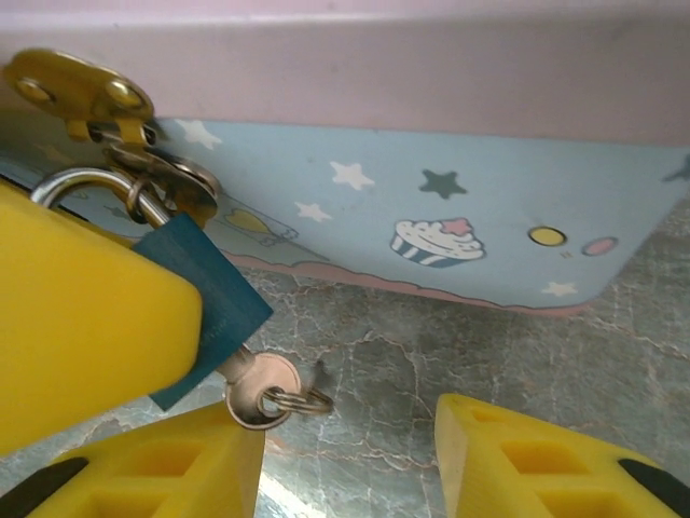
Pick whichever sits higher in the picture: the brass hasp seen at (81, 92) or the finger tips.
the brass hasp seen at (81, 92)
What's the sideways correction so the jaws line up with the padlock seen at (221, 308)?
left by 2.2 cm
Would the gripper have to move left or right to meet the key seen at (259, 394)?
left
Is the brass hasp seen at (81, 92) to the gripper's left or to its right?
left
